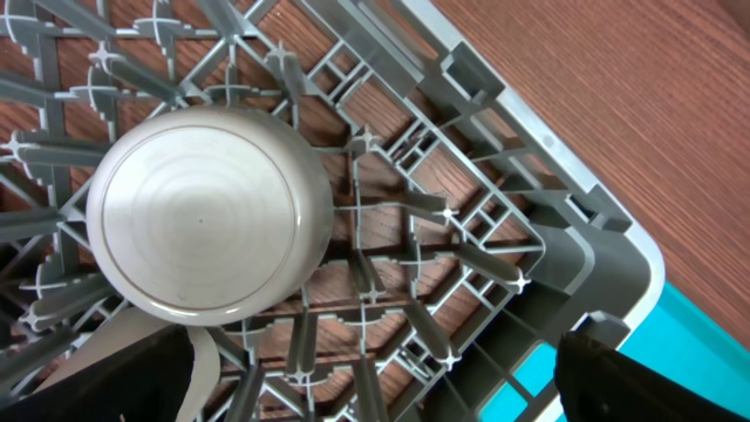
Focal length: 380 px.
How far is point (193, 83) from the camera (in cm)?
23.6
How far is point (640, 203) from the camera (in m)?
0.30
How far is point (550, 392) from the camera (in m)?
0.20
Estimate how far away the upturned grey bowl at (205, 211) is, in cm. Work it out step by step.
True size ~ 9.7 cm
Edges: (188, 108), (231, 323)
Size in pixels = sqrt((231 - 188)**2 + (323 - 108)**2) = 219 px
Depth = focal length * true size / size in pixels = 380 * 9.7 / 219 = 16.8 cm
